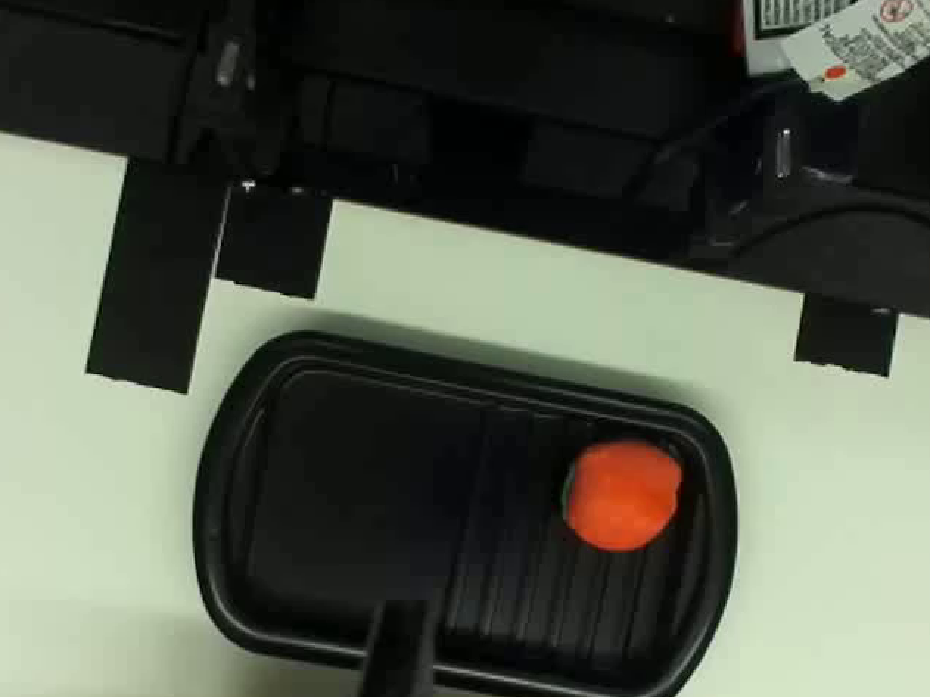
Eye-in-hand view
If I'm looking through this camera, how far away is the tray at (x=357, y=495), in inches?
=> The tray at (x=357, y=495) sits about 21.2 in away.
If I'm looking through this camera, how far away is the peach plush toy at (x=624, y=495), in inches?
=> The peach plush toy at (x=624, y=495) sits about 19.2 in away.
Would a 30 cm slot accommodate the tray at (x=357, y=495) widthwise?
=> yes
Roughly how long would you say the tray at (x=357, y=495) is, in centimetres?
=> Around 25.9 cm, longest side.
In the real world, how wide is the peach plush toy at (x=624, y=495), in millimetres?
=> Something like 51 mm.
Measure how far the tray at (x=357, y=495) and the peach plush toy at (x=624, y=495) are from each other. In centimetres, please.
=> Estimated: 13.7 cm.
